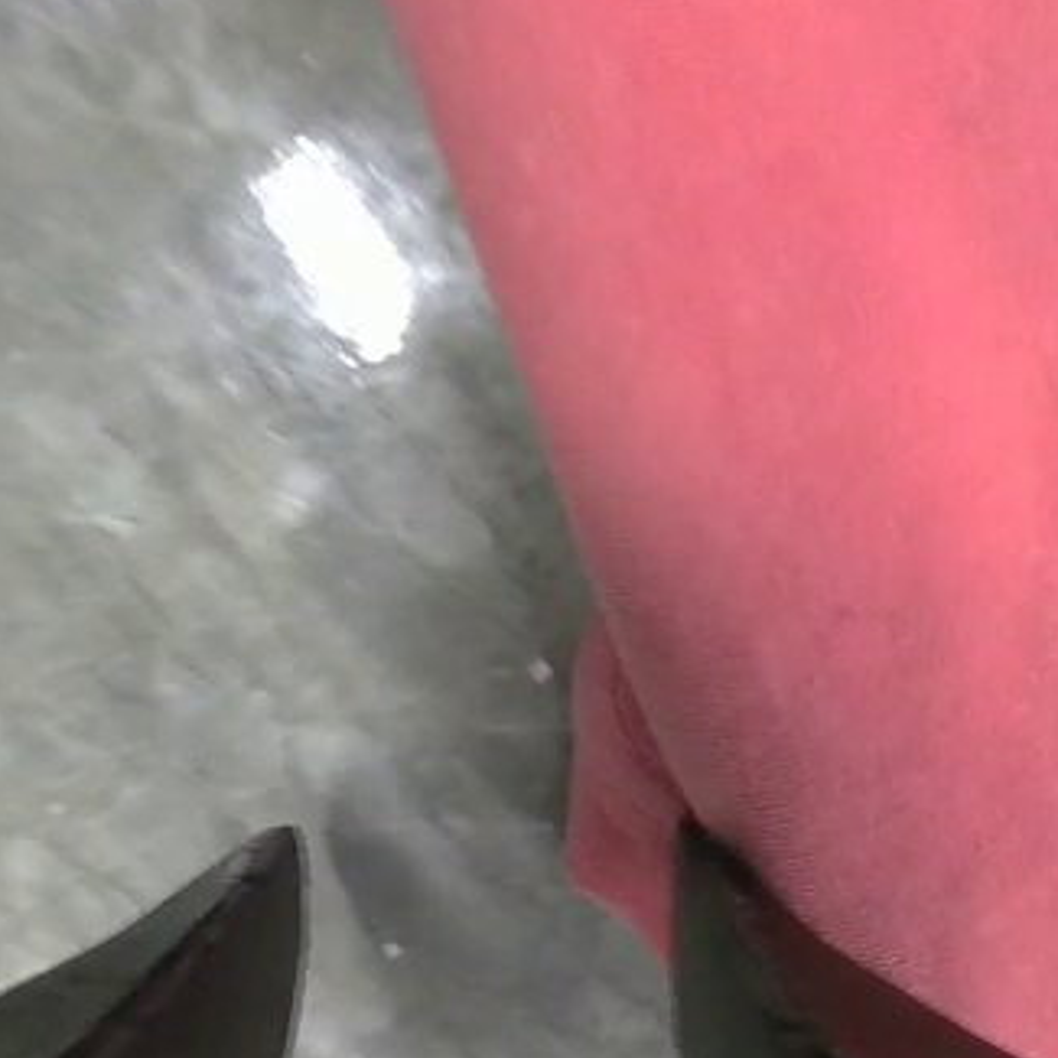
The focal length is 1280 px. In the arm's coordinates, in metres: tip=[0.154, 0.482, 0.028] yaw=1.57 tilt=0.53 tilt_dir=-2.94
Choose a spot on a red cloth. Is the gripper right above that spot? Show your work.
Red cloth: at (1027, 320)
Going straight down, the gripper lands at: (493, 832)
Error right in the image: about 0.055 m
Error up in the image: about 0.061 m
Image right, in the arm's axes = (cos(yaw), sin(yaw)) = (cos(1.57), sin(1.57)) = (0.001, 1.000)
Image up, in the arm's axes = (-sin(yaw), cos(yaw)) = (-1.000, 0.001)
Move = error right * image right + error up * image up = 0.055 * (0.001, 1.000) + 0.061 * (-1.000, 0.001) = (-0.061, 0.055) m
Goal = tip + move = (0.154, 0.482) + (-0.061, 0.055) = (0.093, 0.537) m
Length of the move = sqrt((-0.061)^2 + 0.055^2) = 0.082 m
Lined up (within 0.02 m)? 0.082 >= 0.02, so no
